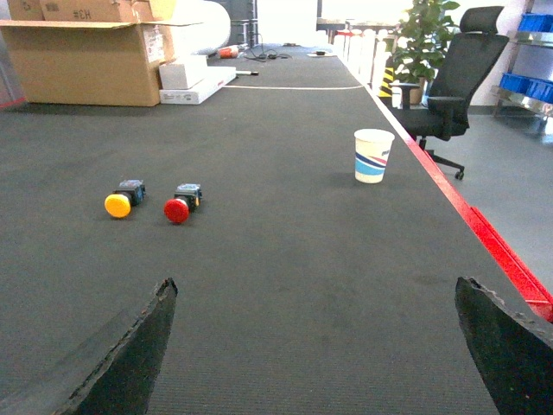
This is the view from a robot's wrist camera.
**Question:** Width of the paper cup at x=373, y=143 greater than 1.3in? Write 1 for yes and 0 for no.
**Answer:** 1

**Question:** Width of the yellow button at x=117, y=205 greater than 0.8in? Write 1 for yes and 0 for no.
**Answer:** 1

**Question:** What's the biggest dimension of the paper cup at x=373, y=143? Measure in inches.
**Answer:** 4

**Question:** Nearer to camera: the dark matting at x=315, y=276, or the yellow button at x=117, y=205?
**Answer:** dark matting

